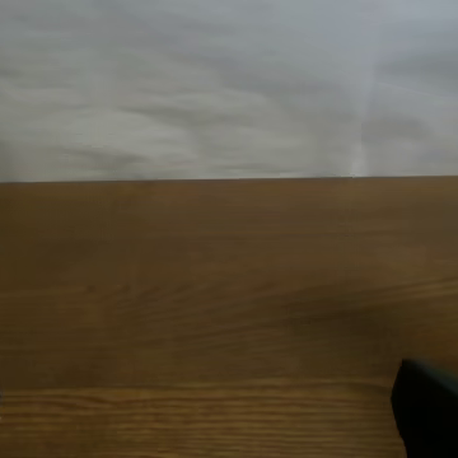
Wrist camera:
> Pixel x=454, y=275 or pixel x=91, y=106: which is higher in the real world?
pixel x=91, y=106
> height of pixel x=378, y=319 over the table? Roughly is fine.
0 centimeters
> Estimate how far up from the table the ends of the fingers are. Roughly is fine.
18 centimeters
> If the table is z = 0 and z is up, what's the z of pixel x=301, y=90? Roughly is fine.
13 centimeters
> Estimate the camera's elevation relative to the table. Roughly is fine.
26 centimeters
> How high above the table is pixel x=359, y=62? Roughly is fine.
17 centimeters
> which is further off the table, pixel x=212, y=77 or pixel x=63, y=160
pixel x=212, y=77
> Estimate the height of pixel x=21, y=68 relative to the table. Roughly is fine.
16 centimeters
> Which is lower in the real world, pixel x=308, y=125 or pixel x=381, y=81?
pixel x=308, y=125
